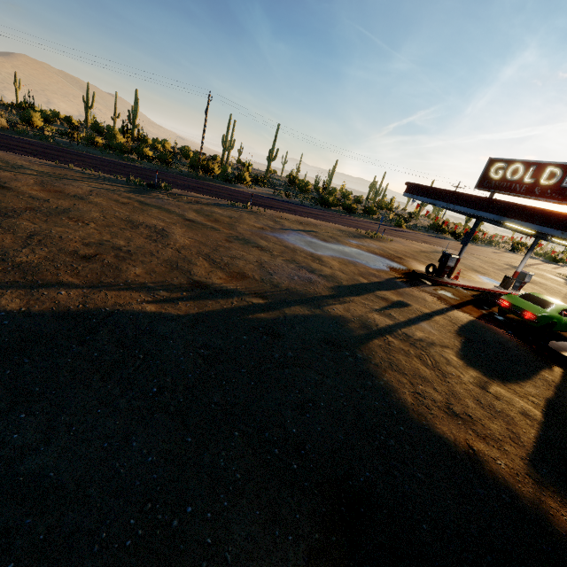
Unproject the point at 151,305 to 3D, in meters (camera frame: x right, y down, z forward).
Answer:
(-3.11, 0.51, 6.70)

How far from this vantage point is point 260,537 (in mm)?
3082

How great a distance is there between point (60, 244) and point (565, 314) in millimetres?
20886

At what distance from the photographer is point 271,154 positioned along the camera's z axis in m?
54.4

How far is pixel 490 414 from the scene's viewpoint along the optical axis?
6195mm

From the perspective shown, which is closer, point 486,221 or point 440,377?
point 440,377

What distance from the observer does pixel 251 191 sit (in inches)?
1262

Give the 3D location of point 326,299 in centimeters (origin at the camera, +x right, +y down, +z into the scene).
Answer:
(146, 56, 964)

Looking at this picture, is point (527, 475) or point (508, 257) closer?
point (527, 475)

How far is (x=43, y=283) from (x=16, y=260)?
4.45ft

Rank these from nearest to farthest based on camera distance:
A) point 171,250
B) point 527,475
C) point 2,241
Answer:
point 527,475 < point 2,241 < point 171,250

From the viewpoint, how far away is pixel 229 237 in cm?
1345

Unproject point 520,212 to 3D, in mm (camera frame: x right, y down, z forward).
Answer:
(9352, -2814, 11188)

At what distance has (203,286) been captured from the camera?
8.27m

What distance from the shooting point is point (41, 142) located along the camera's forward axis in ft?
78.5

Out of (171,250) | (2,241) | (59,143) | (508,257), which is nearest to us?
(2,241)

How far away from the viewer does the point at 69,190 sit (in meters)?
13.4

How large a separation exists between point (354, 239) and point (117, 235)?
53.5 feet

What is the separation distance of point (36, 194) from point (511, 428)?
1731 cm

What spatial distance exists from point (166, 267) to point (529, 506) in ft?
31.0

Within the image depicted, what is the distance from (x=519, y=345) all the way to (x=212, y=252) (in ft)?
39.9

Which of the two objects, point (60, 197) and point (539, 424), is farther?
point (60, 197)

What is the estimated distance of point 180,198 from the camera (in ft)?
59.5
